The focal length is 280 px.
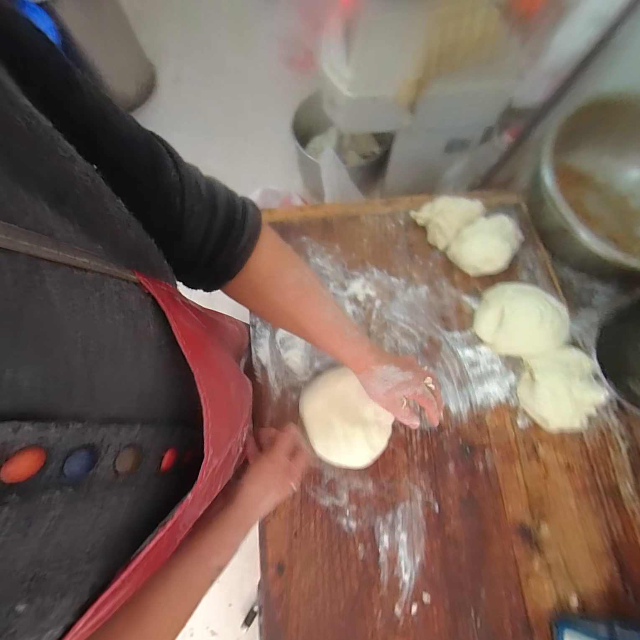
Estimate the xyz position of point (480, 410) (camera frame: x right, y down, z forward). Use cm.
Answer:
(27.0, 15.3, 47.9)

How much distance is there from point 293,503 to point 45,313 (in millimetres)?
445

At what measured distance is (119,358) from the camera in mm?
152

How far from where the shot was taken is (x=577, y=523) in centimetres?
44.2

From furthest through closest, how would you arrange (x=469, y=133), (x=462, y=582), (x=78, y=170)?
(x=469, y=133) > (x=462, y=582) > (x=78, y=170)

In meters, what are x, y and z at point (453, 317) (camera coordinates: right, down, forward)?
(0.244, -0.005, 0.519)

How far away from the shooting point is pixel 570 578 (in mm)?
429

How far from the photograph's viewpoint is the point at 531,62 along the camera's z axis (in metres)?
0.743

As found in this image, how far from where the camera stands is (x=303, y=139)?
1.079 m

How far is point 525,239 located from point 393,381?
431 mm

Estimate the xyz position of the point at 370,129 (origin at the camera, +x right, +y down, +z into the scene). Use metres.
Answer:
(0.164, -0.619, 0.924)

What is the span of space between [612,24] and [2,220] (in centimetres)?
113.8

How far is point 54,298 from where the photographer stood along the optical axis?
0.128m

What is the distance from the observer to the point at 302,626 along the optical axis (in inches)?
16.29

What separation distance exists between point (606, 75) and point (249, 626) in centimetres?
200.4

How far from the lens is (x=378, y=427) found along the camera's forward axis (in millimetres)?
436

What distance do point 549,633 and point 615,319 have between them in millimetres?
505

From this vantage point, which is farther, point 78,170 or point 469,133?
point 469,133

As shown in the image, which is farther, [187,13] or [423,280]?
[187,13]

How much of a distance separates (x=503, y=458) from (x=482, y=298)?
0.878ft

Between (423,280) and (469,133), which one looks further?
(469,133)

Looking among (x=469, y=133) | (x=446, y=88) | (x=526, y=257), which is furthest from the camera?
(x=469, y=133)

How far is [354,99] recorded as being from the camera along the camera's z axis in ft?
2.675
